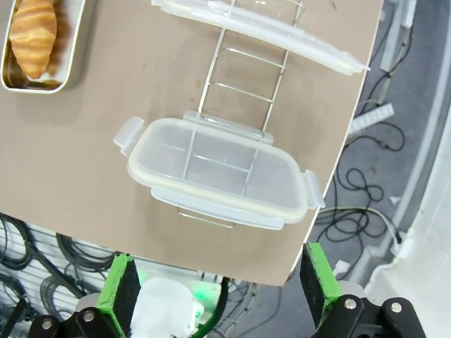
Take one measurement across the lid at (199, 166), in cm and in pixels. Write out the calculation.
Physical size: about 22.7 cm
Endpoints: (115, 142), (323, 201)
Apparent size = sqrt((323 - 115)^2 + (201 - 142)^2) = 216 px
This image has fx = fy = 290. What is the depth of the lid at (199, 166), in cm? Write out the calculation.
Depth = focal length * physical size / apparent size = 290 * 22.7 / 216 = 30.5 cm
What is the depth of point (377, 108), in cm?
122.0
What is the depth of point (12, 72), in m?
0.322
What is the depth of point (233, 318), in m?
1.612
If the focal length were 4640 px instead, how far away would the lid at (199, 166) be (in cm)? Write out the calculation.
Depth = focal length * physical size / apparent size = 4640 * 22.7 / 216 = 487.6 cm
